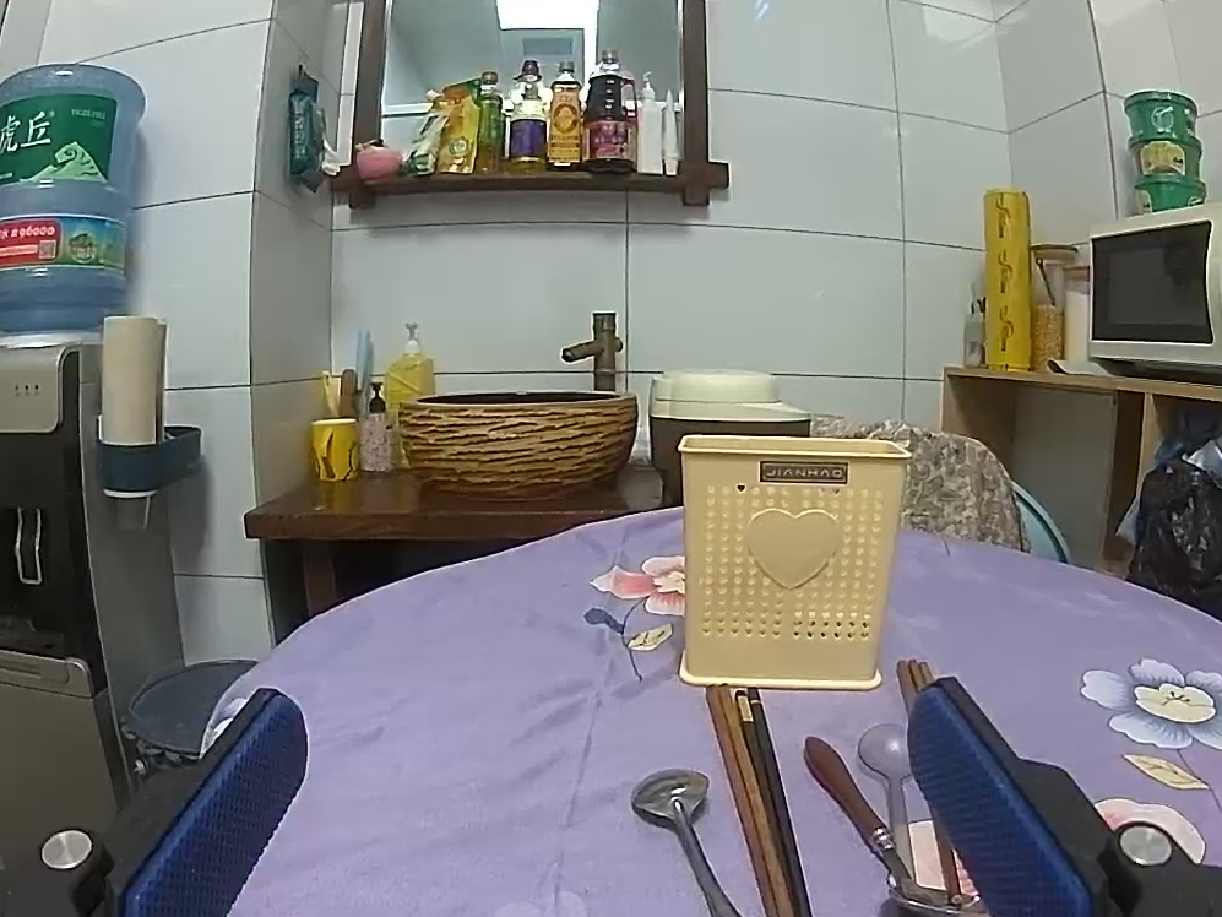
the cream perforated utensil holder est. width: 5.0 in
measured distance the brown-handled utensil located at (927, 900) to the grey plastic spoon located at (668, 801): 5.5 in
